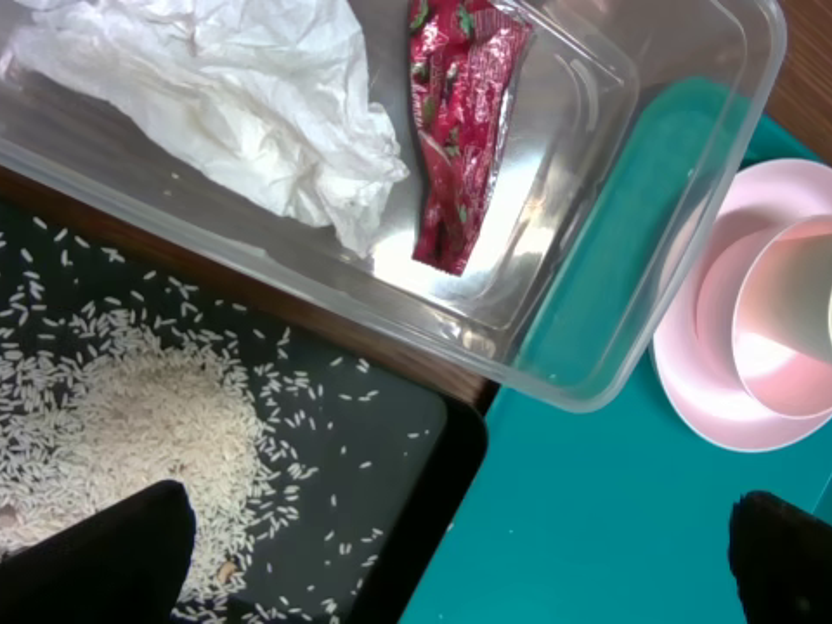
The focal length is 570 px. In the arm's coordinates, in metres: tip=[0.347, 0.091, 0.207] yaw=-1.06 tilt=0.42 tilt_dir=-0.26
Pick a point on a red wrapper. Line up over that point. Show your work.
Red wrapper: pixel (468, 40)
Spot straight below the gripper: (345, 318)
Error right in the picture ≈ 0.055 m
Error up in the picture ≈ 0.132 m
Picture right, in the arm's axes = (cos(yaw), sin(yaw)) = (cos(-1.06), sin(-1.06)) = (0.489, -0.872)
Picture up, in the arm's axes = (-sin(yaw), cos(yaw)) = (0.872, 0.489)
Move = error right * picture right + error up * picture up = 0.055 * (0.489, -0.872) + 0.132 * (0.872, 0.489) = (0.142, 0.017) m
Target = tip + move = (0.347, 0.091) + (0.142, 0.017) = (0.489, 0.108) m
Distance to move = sqrt(0.142^2 + 0.017^2) = 0.143 m
Lined up already (within 0.02 m)? 0.143 >= 0.02, so no
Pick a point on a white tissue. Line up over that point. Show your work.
White tissue: pixel (233, 75)
Spot straight below the gripper: (345, 318)
Error right in the picture ≈ -0.046 m
Error up in the picture ≈ 0.110 m
Picture right, in the arm's axes = (cos(yaw), sin(yaw)) = (cos(-1.06), sin(-1.06)) = (0.489, -0.872)
Picture up, in the arm's axes = (-sin(yaw), cos(yaw)) = (0.872, 0.489)
Move = error right * picture right + error up * picture up = -0.046 * (0.489, -0.872) + 0.110 * (0.872, 0.489) = (0.073, 0.094) m
Target = tip + move = (0.347, 0.091) + (0.073, 0.094) = (0.420, 0.185) m
Distance to move = sqrt(0.073^2 + 0.094^2) = 0.119 m
Lined up already (within 0.02 m)? 0.119 >= 0.02, so no
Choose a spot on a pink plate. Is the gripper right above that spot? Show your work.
Pink plate: pixel (784, 191)
Spot straight below the gripper: (345, 318)
Error right in the picture ≈ 0.270 m
Error up in the picture ≈ 0.070 m
Picture right, in the arm's axes = (cos(yaw), sin(yaw)) = (cos(-1.06), sin(-1.06)) = (0.489, -0.872)
Picture up, in the arm's axes = (-sin(yaw), cos(yaw)) = (0.872, 0.489)
Move = error right * picture right + error up * picture up = 0.270 * (0.489, -0.872) + 0.070 * (0.872, 0.489) = (0.193, -0.201) m
Target = tip + move = (0.347, 0.091) + (0.193, -0.201) = (0.540, -0.110) m
Distance to move = sqrt(0.193^2 + (-0.201)^2) = 0.279 m
Lined up (within 0.02 m)? 0.279 >= 0.02, so no
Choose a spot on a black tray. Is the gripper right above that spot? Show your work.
Black tray: pixel (399, 496)
Spot straight below the gripper: (345, 318)
Error right in the picture ≈ 0.029 m
Error up in the picture ≈ -0.107 m
Picture right, in the arm's axes = (cos(yaw), sin(yaw)) = (cos(-1.06), sin(-1.06)) = (0.489, -0.872)
Picture up, in the arm's axes = (-sin(yaw), cos(yaw)) = (0.872, 0.489)
Move = error right * picture right + error up * picture up = 0.029 * (0.489, -0.872) + (-0.107) * (0.872, 0.489) = (-0.079, -0.078) m
Target = tip + move = (0.347, 0.091) + (-0.079, -0.078) = (0.268, 0.013) m
Distance to move = sqrt((-0.079)^2 + (-0.078)^2) = 0.111 m
Lined up (within 0.02 m)? 0.111 >= 0.02, so no
